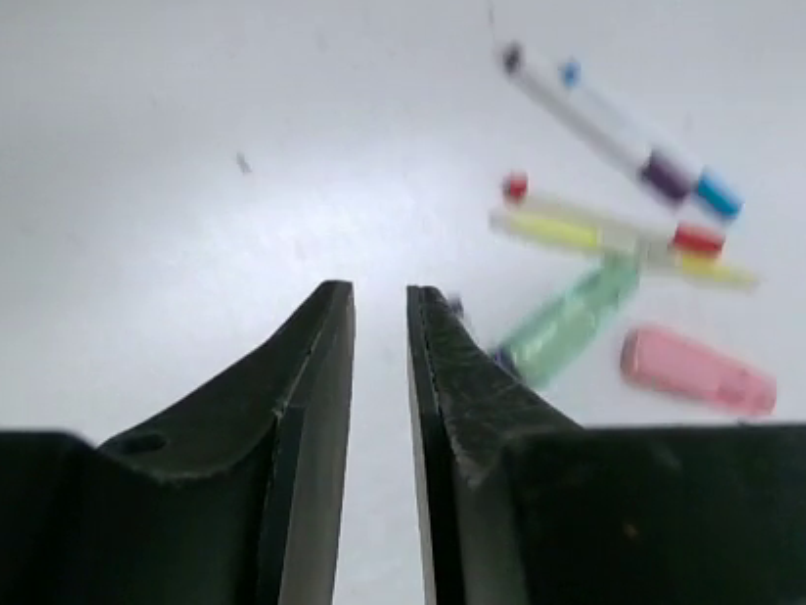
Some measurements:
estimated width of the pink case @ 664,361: 1 inch
